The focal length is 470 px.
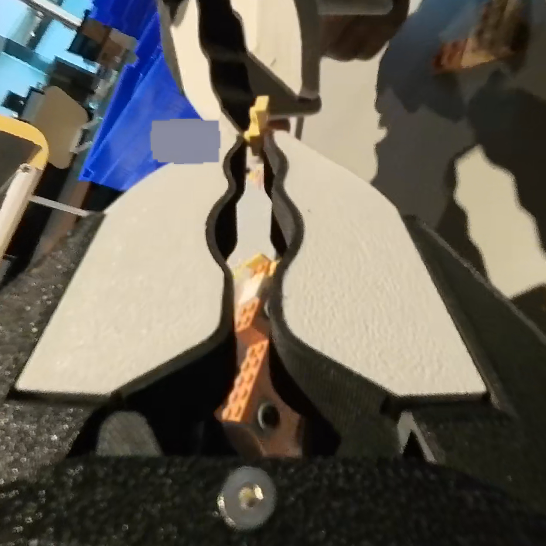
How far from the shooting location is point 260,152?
0.418 feet

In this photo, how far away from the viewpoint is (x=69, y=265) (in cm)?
8.2

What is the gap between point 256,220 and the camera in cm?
34.2

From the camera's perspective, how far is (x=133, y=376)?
6.9cm

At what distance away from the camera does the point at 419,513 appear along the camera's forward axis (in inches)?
2.16

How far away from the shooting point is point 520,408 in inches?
2.67

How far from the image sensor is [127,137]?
46.7cm
